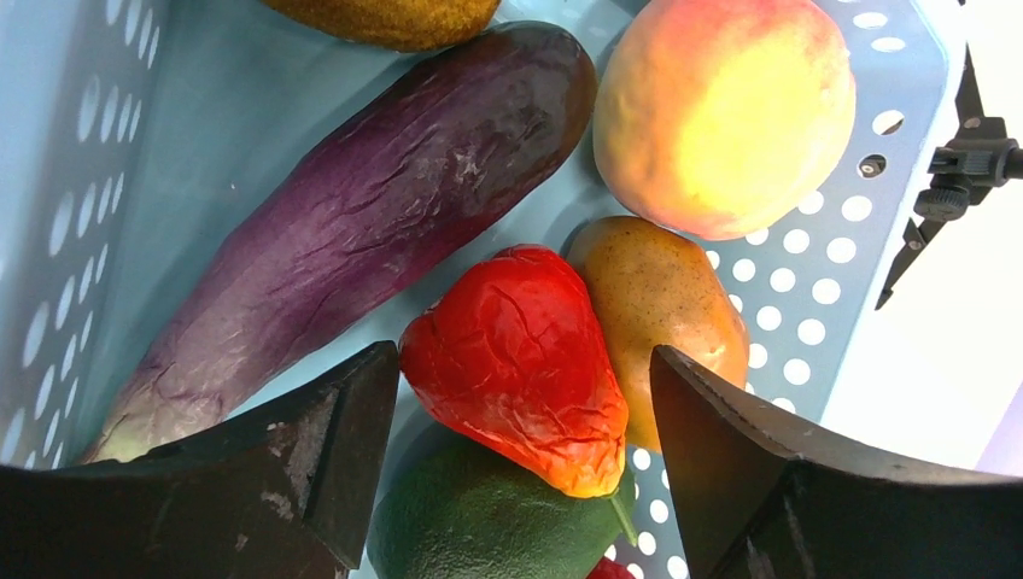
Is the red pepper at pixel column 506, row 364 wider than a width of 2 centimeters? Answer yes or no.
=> yes
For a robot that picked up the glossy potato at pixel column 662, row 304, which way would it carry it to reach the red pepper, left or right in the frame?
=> left
